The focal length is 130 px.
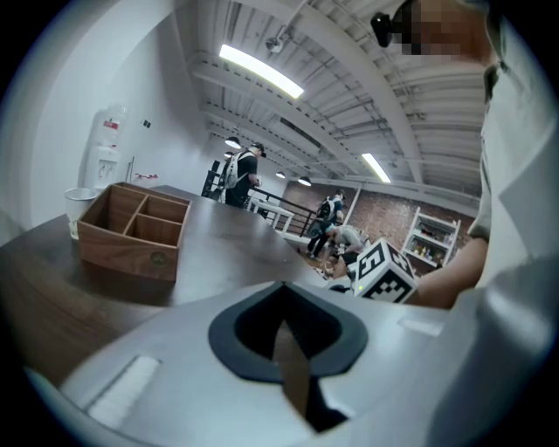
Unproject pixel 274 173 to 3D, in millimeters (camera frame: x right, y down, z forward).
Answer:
(-208, -1846, 4966)

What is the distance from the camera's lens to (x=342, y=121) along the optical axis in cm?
223.2

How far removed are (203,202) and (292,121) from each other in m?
2.823

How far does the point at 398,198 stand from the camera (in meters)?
3.035

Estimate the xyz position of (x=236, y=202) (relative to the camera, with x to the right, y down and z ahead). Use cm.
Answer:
(-58.5, -23.5, 170.4)

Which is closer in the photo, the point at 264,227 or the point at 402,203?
the point at 264,227

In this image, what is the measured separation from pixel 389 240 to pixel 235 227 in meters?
4.116

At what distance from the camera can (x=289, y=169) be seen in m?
5.134

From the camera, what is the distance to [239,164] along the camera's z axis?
156.1 cm

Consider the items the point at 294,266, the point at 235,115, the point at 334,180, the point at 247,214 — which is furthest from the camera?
the point at 334,180

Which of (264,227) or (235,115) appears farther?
(235,115)

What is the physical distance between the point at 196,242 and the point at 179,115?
355.2 cm

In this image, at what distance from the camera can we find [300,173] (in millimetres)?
5203

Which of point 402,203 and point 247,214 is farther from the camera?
point 402,203

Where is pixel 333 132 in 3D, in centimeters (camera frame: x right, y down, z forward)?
(129.7, -216.0, 274.0)

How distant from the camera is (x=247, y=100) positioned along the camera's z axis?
8.495ft

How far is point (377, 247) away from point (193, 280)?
1.064 ft

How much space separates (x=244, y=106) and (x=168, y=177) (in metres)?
2.812

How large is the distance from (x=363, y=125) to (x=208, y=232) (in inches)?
124.00

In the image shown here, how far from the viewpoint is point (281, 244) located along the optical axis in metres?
0.622

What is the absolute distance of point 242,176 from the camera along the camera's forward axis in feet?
5.197

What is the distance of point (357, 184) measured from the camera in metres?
4.119

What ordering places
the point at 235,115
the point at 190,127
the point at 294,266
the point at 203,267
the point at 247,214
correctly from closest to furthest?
the point at 203,267 → the point at 294,266 → the point at 247,214 → the point at 190,127 → the point at 235,115
